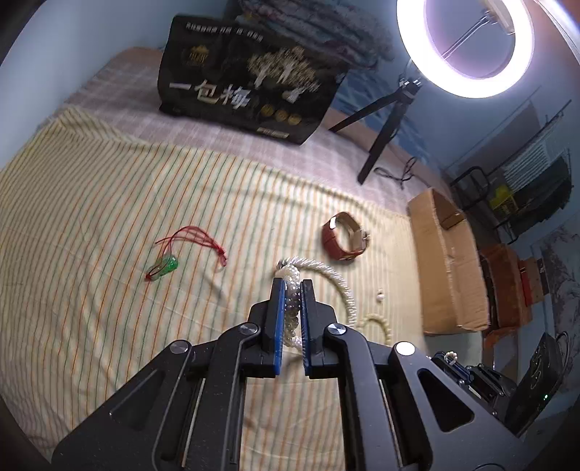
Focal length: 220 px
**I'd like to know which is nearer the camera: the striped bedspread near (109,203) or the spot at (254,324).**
the spot at (254,324)

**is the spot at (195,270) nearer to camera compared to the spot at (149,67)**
yep

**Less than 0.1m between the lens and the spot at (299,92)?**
nope

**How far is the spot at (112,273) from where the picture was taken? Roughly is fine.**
0.15m

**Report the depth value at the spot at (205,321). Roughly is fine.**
0.17m

